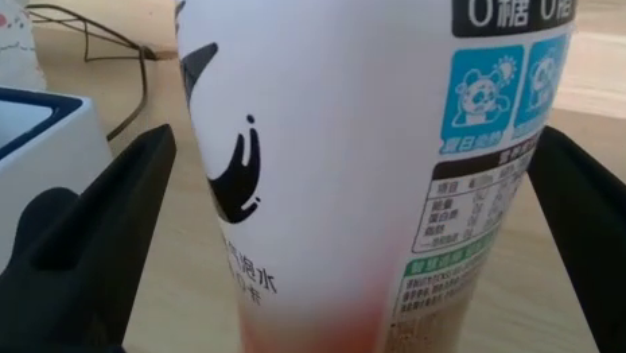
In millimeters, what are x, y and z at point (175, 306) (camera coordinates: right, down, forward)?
(-78, 74, 257)

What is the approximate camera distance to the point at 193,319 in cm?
24.9

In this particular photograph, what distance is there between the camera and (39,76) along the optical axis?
1.531ft

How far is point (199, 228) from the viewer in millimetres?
316

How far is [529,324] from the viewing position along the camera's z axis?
0.246 meters

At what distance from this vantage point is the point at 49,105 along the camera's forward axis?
0.256 meters

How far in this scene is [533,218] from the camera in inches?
12.62

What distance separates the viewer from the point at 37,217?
9.34 inches

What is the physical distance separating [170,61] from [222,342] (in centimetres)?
47.0

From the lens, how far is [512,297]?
0.856 ft

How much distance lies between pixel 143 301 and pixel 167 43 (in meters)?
0.409

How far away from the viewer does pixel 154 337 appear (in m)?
0.239

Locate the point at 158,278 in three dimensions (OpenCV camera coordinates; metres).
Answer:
(-0.095, 0.062, 0.275)

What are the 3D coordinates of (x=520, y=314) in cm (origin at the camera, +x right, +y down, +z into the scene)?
(11.7, 7.8, 25.1)
